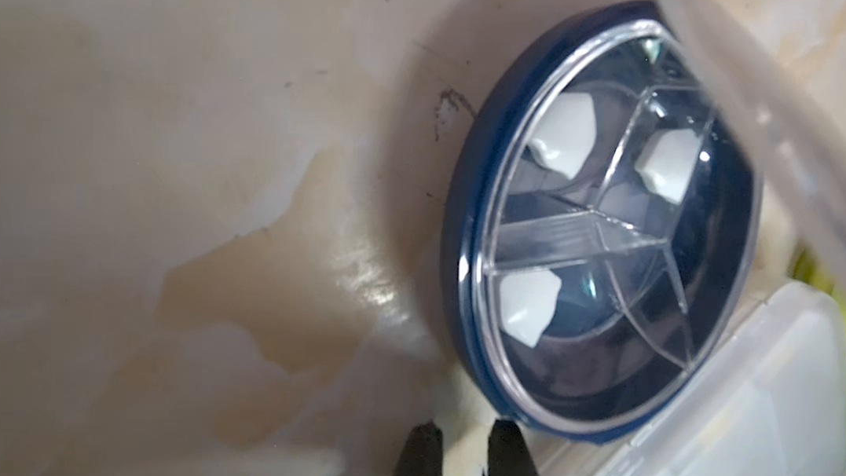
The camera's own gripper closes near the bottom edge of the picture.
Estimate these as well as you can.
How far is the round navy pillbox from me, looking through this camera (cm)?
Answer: 10.3cm
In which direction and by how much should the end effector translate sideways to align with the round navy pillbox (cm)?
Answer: right 2.8cm
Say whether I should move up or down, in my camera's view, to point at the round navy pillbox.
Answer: up
